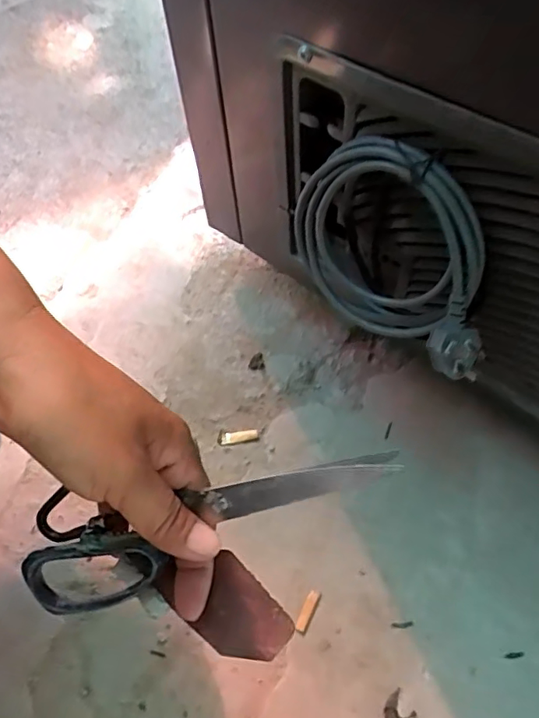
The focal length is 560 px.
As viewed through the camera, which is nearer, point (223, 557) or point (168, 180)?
point (223, 557)

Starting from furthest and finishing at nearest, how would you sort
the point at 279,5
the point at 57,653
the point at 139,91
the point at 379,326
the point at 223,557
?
the point at 139,91 → the point at 279,5 → the point at 57,653 → the point at 379,326 → the point at 223,557

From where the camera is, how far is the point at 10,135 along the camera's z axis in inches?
32.29

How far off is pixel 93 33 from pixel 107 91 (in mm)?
135

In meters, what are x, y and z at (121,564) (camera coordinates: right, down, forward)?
(-0.075, 0.104, 0.283)

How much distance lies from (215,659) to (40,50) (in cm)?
94.3

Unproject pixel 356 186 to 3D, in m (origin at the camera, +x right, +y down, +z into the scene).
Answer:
(0.067, -0.132, 0.430)

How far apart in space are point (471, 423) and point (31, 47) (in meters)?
0.896

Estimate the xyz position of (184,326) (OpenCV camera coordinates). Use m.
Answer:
(-0.096, -0.036, 0.632)

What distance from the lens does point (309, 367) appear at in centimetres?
60.7

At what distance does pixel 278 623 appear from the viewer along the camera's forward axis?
0.869ft

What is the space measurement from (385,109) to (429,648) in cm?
41.2

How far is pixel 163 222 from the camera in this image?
2.411 feet

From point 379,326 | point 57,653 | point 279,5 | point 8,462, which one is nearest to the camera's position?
point 379,326

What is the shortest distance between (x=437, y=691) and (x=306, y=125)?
450 mm

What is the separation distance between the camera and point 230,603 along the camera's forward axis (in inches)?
10.49

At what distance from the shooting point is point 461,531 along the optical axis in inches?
19.67

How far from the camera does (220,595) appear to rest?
26.7cm

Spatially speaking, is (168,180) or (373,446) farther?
(168,180)

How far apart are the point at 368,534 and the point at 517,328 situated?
22.2cm

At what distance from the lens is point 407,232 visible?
42.5 cm

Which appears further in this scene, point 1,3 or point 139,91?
point 1,3

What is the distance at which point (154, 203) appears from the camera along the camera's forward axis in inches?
29.50
